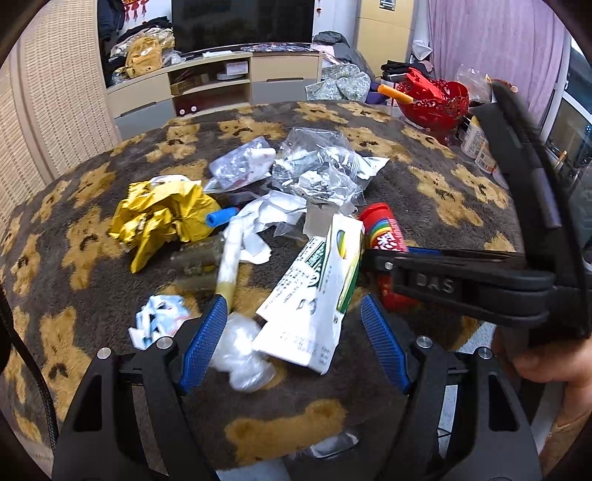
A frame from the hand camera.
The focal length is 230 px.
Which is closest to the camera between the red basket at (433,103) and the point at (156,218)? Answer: The point at (156,218)
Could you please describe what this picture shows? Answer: A black gripper with blue pads is held over a cloth-covered table scattered with crumpled wrappers and packaging, with a television and cabinet in the background.
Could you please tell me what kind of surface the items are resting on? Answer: A dark cloth with tan bear shapes
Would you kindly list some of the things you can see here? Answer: Crumpled wrappers, clear plastic, a red can, a white and green packet, a gripper, a television
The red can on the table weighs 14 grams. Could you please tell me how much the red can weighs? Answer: 14 grams
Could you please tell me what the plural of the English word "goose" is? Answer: Geese
